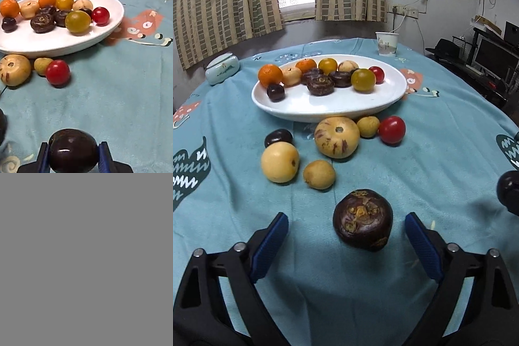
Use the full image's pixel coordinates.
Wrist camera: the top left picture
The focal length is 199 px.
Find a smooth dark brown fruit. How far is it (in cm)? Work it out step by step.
Position in the image: (72, 152)
Edges: (48, 152), (98, 152)
Size in pixels = 98 − 48 = 50 px
Actual size ≈ 2.9 cm
Depth = focal length × actual size / size in pixels = 199 × 2.9 / 50 = 11.5 cm
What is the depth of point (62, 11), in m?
0.337
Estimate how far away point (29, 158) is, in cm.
18.5
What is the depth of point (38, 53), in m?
0.251
